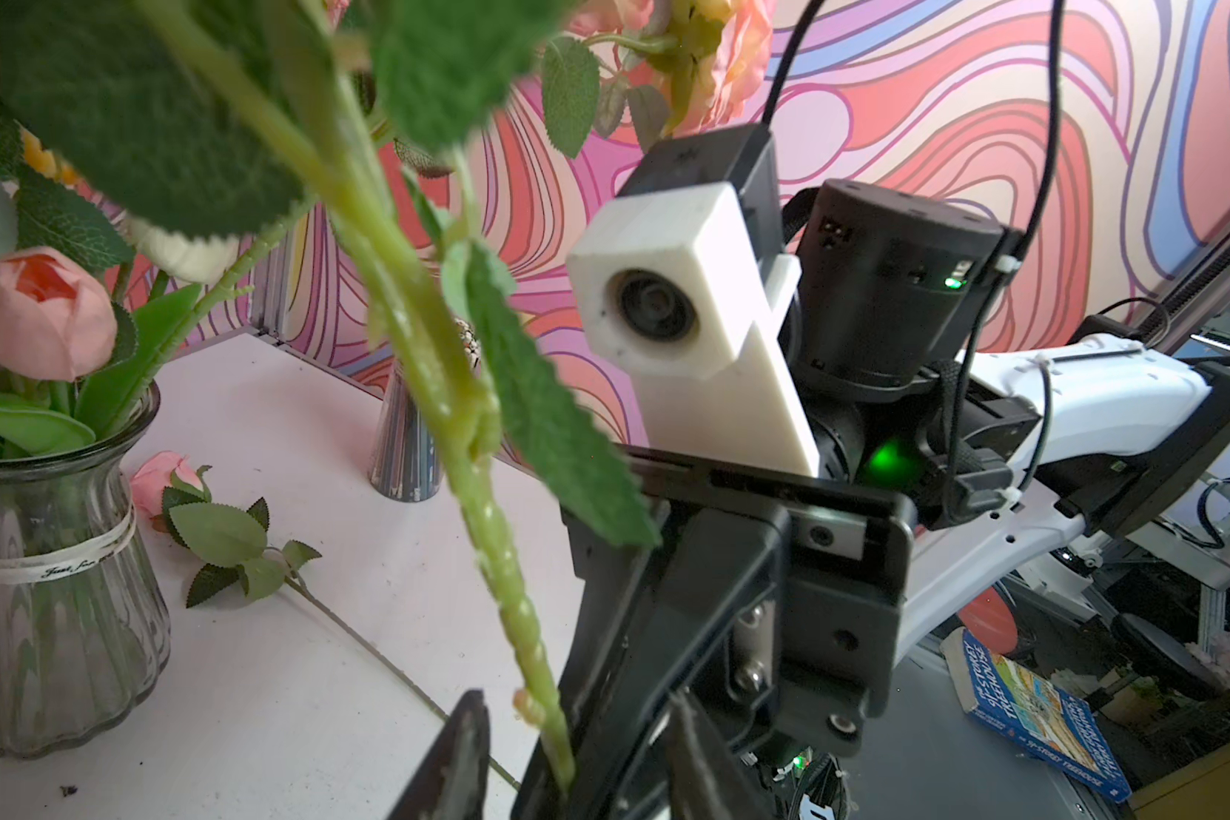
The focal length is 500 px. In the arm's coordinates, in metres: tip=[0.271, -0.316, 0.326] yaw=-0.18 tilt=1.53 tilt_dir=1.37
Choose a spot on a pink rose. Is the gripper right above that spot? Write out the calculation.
Pink rose: at (39, 306)
Where the gripper would land: (551, 753)
Error right in the image ≈ -0.165 m
Error up in the image ≈ 0.088 m
Image right, in the arm's axes = (cos(yaw), sin(yaw)) = (cos(-0.18), sin(-0.18)) = (0.984, -0.179)
Image up, in the arm's axes = (-sin(yaw), cos(yaw)) = (0.179, 0.984)
Move = error right × image right + error up × image up = -0.165 × (0.984, -0.179) + 0.088 × (0.179, 0.984) = (-0.147, 0.116) m
New position = tip + move = (0.271, -0.316) + (-0.147, 0.116) = (0.124, -0.200) m
Distance to move = √((-0.147)² + 0.116²) = 0.187 m
Lined up (within 0.02 m)? 0.187 ≥ 0.02, so no
